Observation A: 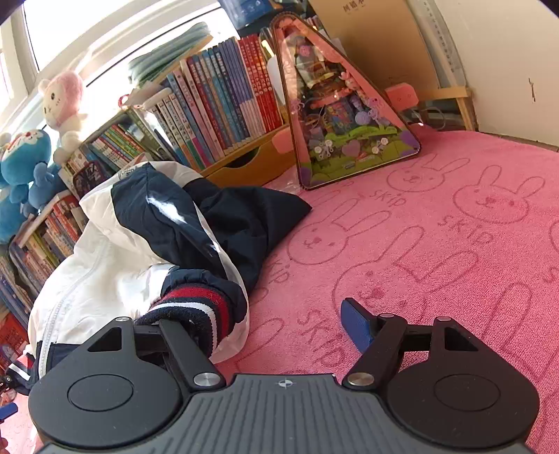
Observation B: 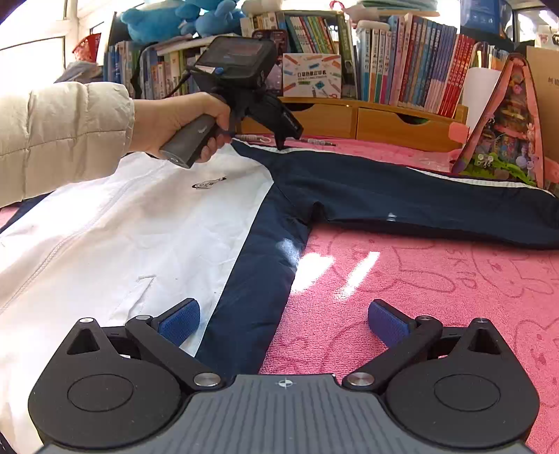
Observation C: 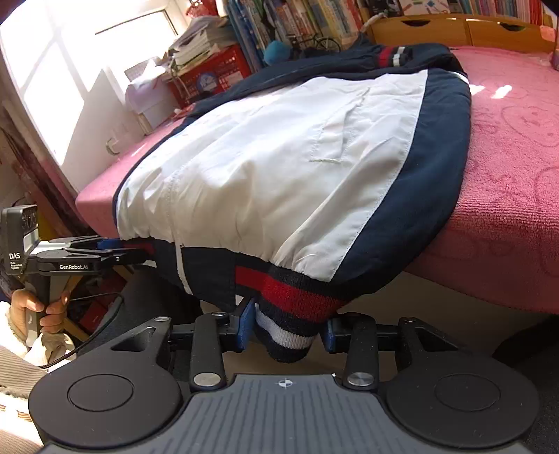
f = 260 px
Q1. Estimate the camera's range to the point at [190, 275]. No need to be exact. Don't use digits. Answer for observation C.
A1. Twenty-two centimetres.

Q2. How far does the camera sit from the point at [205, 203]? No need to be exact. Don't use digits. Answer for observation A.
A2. Thirty-one centimetres.

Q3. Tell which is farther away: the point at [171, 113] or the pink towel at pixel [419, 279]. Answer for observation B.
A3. The point at [171, 113].

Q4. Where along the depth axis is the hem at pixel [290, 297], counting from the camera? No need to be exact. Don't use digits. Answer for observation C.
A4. Ten centimetres.

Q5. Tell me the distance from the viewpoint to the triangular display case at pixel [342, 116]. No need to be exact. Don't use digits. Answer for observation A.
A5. Thirty-one centimetres.

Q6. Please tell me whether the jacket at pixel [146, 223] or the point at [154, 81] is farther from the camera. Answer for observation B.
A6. The point at [154, 81].

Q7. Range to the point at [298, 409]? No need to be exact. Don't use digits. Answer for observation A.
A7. Five centimetres.

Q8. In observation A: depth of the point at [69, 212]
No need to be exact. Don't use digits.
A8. Forty-one centimetres.

